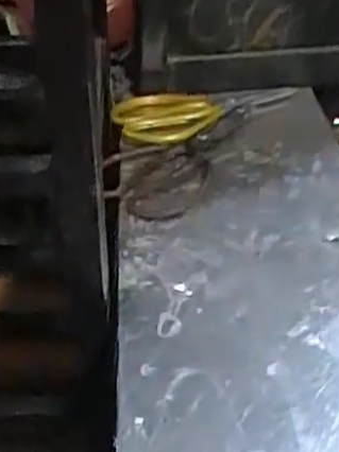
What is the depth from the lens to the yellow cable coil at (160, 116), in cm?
68.1
